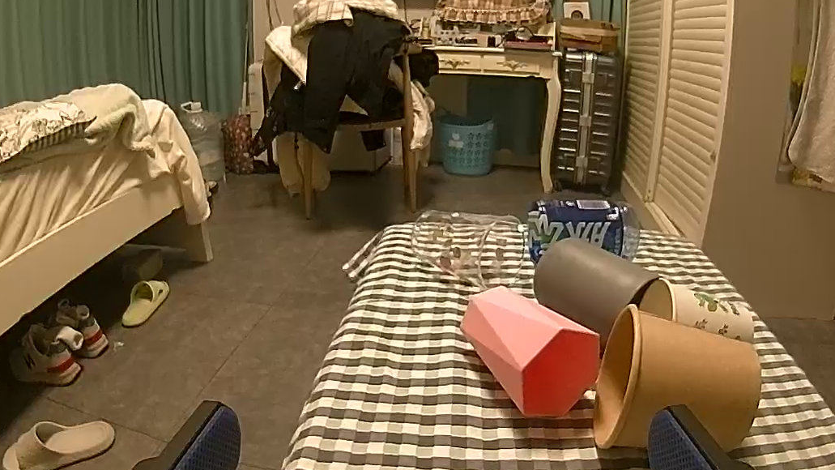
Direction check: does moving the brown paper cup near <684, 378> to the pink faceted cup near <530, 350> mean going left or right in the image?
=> left
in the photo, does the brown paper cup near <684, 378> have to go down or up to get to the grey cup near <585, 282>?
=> up
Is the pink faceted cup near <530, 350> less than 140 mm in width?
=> Yep.
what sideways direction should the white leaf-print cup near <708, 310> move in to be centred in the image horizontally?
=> left
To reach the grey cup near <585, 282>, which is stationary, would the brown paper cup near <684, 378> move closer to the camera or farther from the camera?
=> farther
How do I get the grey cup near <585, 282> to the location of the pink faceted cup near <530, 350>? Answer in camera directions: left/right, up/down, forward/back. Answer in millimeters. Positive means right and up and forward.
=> -58, -39, -81
